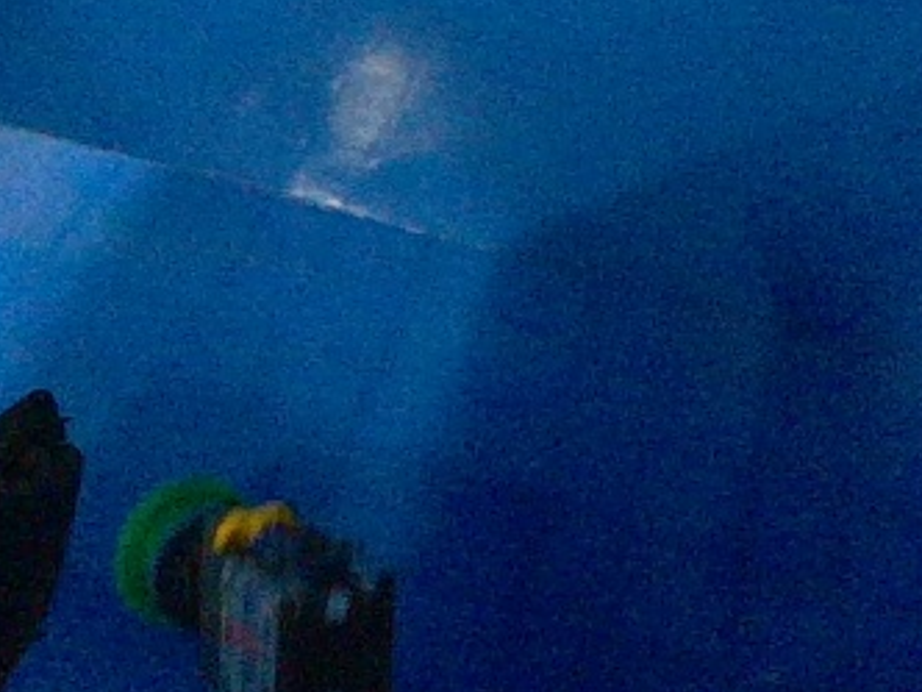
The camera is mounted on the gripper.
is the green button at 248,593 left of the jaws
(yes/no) yes
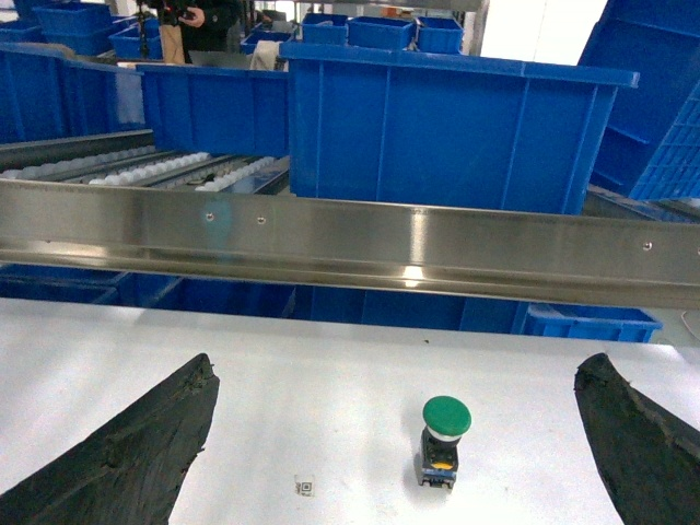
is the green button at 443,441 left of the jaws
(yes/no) no
